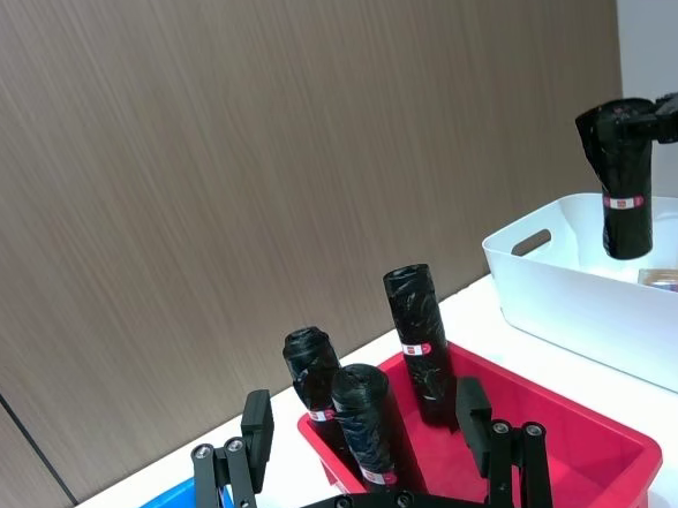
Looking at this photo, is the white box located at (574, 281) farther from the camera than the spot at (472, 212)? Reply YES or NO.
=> NO
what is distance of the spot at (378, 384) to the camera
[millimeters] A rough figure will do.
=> 298 mm
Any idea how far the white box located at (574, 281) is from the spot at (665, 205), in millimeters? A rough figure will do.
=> 183 mm
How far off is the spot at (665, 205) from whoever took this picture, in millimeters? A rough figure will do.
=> 517 mm
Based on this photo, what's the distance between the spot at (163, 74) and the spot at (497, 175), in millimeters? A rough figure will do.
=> 493 mm
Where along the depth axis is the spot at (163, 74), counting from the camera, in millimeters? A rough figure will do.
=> 478 mm
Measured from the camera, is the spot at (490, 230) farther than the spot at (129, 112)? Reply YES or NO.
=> YES
